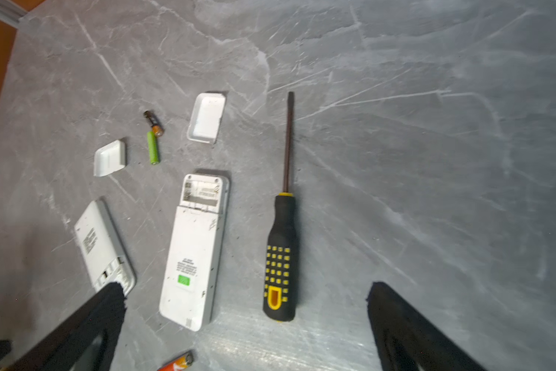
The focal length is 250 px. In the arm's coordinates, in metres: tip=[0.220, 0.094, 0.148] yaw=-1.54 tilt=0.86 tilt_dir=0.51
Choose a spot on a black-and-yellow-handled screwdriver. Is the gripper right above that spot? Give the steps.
Black-and-yellow-handled screwdriver: at (282, 245)
Going straight down, the gripper lands at: (318, 257)
Error right in the image: about -0.024 m
Error up in the image: about 0.010 m
Image right, in the arm's axes = (cos(yaw), sin(yaw)) = (cos(-1.54), sin(-1.54)) = (0.031, -1.000)
Image up, in the arm's axes = (-sin(yaw), cos(yaw)) = (1.000, 0.031)
Move = error right * image right + error up * image up = -0.024 * (0.031, -1.000) + 0.010 * (1.000, 0.031) = (0.009, 0.024) m
Target = tip + move = (0.220, 0.094) + (0.009, 0.024) = (0.229, 0.118) m
Distance to move = sqrt(0.009^2 + 0.024^2) = 0.026 m
Lined up (within 0.02 m)? 0.026 >= 0.02, so no
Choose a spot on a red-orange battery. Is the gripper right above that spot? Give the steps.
Red-orange battery: at (175, 366)
Going straight down, the gripper lands at: (318, 257)
Error right in the image: about -0.142 m
Error up in the image: about -0.099 m
Image right, in the arm's axes = (cos(yaw), sin(yaw)) = (cos(-1.54), sin(-1.54)) = (0.031, -1.000)
Image up, in the arm's axes = (-sin(yaw), cos(yaw)) = (1.000, 0.031)
Move = error right * image right + error up * image up = -0.142 * (0.031, -1.000) + (-0.099) * (1.000, 0.031) = (-0.103, 0.139) m
Target = tip + move = (0.220, 0.094) + (-0.103, 0.139) = (0.117, 0.233) m
Distance to move = sqrt((-0.103)^2 + 0.139^2) = 0.173 m
Lined up (within 0.02 m)? 0.173 >= 0.02, so no
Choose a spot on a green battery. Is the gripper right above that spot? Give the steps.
Green battery: at (153, 147)
Going straight down, the gripper lands at: (318, 257)
Error right in the image: about -0.199 m
Error up in the image: about 0.116 m
Image right, in the arm's axes = (cos(yaw), sin(yaw)) = (cos(-1.54), sin(-1.54)) = (0.031, -1.000)
Image up, in the arm's axes = (-sin(yaw), cos(yaw)) = (1.000, 0.031)
Move = error right * image right + error up * image up = -0.199 * (0.031, -1.000) + 0.116 * (1.000, 0.031) = (0.110, 0.203) m
Target = tip + move = (0.220, 0.094) + (0.110, 0.203) = (0.330, 0.297) m
Distance to move = sqrt(0.110^2 + 0.203^2) = 0.231 m
Lined up (within 0.02 m)? 0.231 >= 0.02, so no
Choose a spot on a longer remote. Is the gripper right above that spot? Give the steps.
Longer remote: at (195, 248)
Going straight down, the gripper lands at: (318, 257)
Error right in the image: about -0.117 m
Error up in the image: about 0.004 m
Image right, in the arm's axes = (cos(yaw), sin(yaw)) = (cos(-1.54), sin(-1.54)) = (0.031, -1.000)
Image up, in the arm's axes = (-sin(yaw), cos(yaw)) = (1.000, 0.031)
Move = error right * image right + error up * image up = -0.117 * (0.031, -1.000) + 0.004 * (1.000, 0.031) = (0.000, 0.117) m
Target = tip + move = (0.220, 0.094) + (0.000, 0.117) = (0.220, 0.211) m
Distance to move = sqrt(0.000^2 + 0.117^2) = 0.117 m
Lined up (within 0.02 m)? 0.117 >= 0.02, so no
